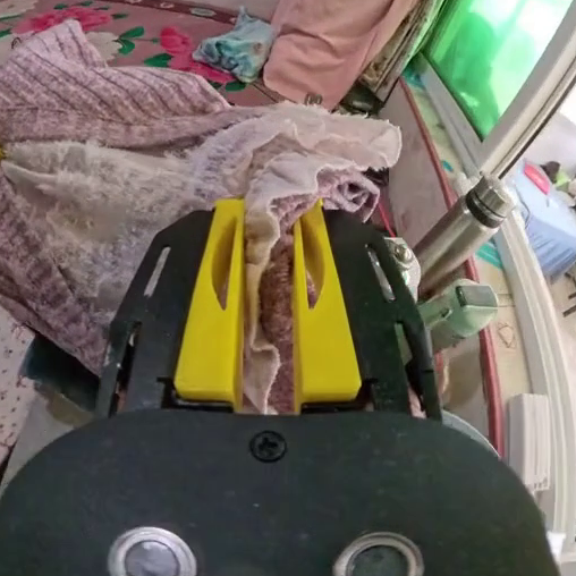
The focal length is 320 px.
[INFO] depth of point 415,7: 31in.
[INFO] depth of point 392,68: 39in.
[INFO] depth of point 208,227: 4in.
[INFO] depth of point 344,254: 4in.
